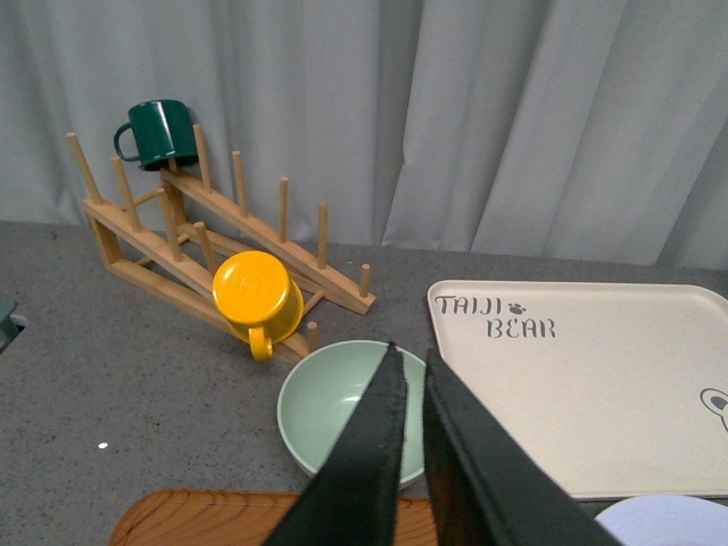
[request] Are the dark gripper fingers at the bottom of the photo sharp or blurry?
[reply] The dark gripper fingers look blurry.
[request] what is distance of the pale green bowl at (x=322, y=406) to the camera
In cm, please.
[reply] 39.3 cm
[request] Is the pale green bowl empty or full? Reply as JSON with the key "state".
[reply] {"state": "empty"}
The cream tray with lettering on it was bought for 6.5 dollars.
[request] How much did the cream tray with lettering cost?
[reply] 6.5 dollars
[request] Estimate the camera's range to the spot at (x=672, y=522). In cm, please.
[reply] 32.8 cm
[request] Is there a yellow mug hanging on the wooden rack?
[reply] Yes, a yellow mug is hanging on one of the rack's pegs.
